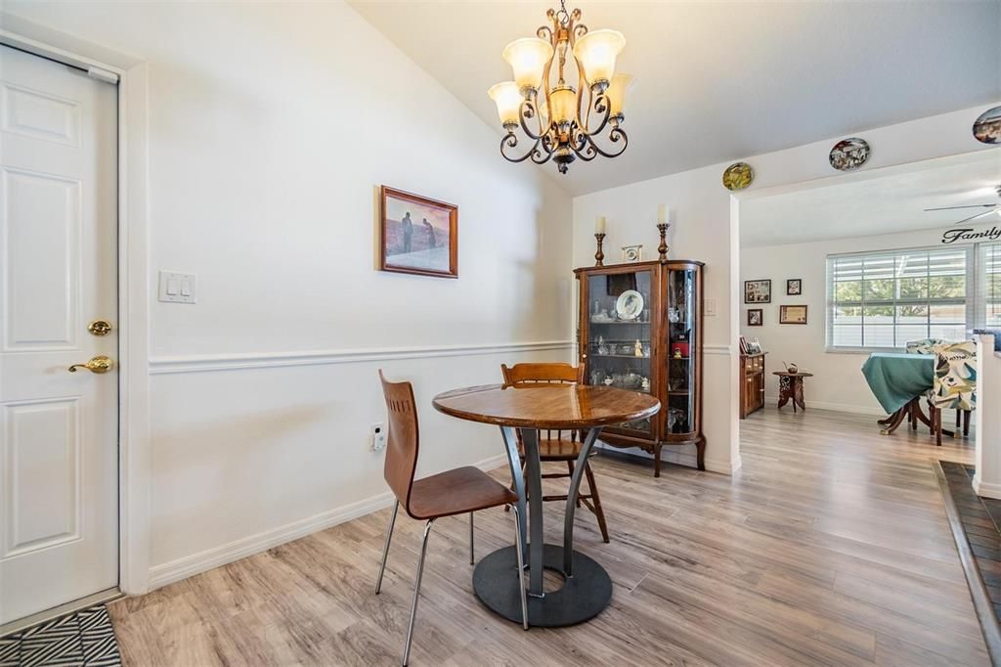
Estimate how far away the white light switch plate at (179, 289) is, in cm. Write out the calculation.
Opposite edges: (158, 287), (195, 287)
Actual span ≈ 15.3 cm
Span in the image = 195 - 158 = 37 px
Focal length ≈ 430 px
Depth = focal length × actual span / span in the image = 430 × 15.3 / 37 = 177.8 cm
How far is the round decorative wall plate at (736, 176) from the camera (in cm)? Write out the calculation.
Opposite edges: (722, 176), (754, 176)
Actual span ≈ 22.6 cm
Span in the image = 754 - 722 = 32 px
Depth = focal length × actual span / span in the image = 430 × 22.6 / 32 = 303.7 cm
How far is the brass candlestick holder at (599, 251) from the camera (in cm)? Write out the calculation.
Opposite edges: (600, 233), (600, 266)
Actual span ≈ 27.4 cm
Span in the image = 266 - 233 = 33 px
Depth = focal length × actual span / span in the image = 430 × 27.4 / 33 = 357.0 cm
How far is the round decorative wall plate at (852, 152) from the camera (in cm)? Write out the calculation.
Opposite edges: (828, 154), (870, 154)
Actual span ≈ 25.2 cm
Span in the image = 870 - 828 = 42 px
Depth = focal length × actual span / span in the image = 430 × 25.2 / 42 = 258.0 cm
